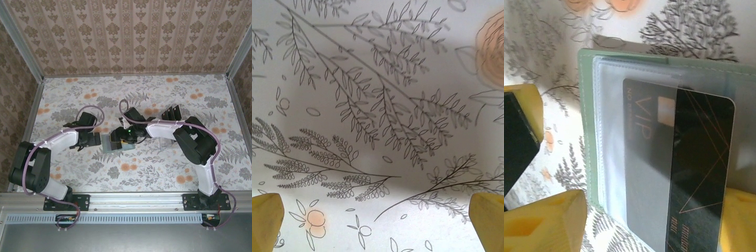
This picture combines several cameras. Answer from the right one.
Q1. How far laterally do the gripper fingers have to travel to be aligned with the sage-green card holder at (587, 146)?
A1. left 4.0 cm

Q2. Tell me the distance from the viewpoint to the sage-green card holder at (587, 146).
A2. 15.2 cm

